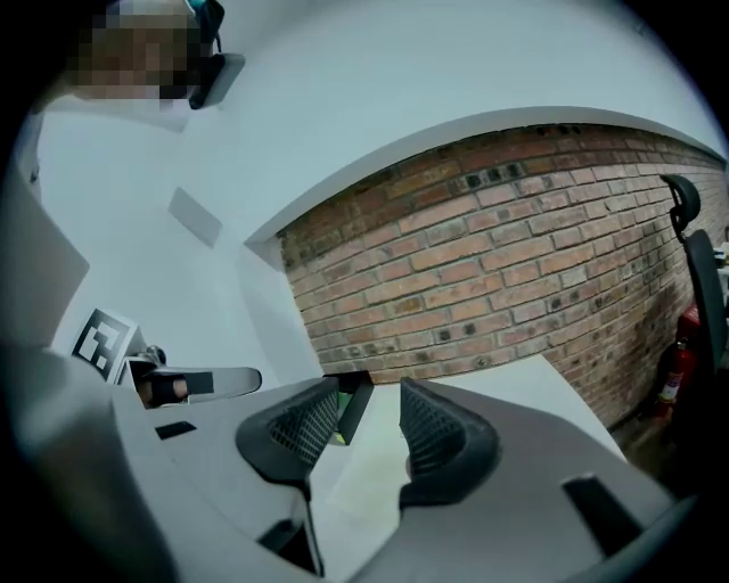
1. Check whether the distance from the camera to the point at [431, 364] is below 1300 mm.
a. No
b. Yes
b.
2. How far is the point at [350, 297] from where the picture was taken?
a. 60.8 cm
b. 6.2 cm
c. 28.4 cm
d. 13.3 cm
a.
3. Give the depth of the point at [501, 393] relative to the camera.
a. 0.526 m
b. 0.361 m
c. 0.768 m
b.
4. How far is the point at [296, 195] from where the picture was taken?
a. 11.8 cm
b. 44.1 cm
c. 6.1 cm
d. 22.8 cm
b.
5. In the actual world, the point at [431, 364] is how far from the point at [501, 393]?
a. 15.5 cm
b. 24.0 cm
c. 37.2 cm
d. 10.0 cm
b.
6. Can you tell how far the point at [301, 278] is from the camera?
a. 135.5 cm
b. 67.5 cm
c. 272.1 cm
b.
